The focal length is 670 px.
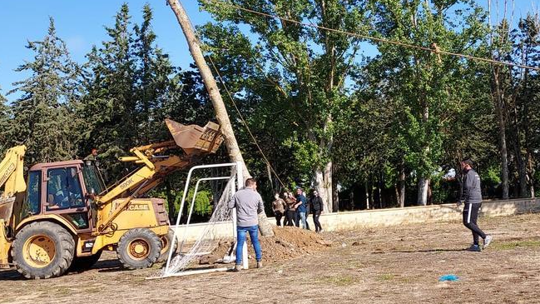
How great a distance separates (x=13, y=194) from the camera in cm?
1535

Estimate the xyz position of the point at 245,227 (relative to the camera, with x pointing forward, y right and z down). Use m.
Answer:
(12.97, -0.44, 1.44)

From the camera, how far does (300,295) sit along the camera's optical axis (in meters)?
10.0

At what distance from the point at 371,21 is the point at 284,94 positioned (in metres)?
5.19

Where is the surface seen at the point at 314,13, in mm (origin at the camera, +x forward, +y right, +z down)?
(30213, 2037, -6232)

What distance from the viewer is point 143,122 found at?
3552 cm

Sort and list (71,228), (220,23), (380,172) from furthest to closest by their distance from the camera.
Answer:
1. (380,172)
2. (220,23)
3. (71,228)

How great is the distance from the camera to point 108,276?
14416 mm

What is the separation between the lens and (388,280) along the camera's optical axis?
10613mm

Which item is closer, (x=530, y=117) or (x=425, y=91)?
(x=425, y=91)

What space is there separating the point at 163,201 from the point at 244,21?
1467 cm

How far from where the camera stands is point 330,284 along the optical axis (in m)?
10.8

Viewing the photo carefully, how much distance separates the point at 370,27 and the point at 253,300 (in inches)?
870

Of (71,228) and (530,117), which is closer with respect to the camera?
(71,228)

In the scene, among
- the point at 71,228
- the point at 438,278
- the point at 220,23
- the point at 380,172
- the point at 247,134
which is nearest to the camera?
the point at 438,278

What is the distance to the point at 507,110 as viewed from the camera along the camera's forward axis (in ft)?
130

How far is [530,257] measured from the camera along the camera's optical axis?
12.0 metres

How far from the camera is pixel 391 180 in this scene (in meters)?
45.8

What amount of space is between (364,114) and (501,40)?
842 cm

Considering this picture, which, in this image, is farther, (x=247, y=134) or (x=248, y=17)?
(x=247, y=134)

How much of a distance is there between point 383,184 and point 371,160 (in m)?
6.98

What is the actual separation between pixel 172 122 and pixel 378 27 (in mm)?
18845

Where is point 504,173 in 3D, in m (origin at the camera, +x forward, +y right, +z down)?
(35.56, 12.71, 1.18)
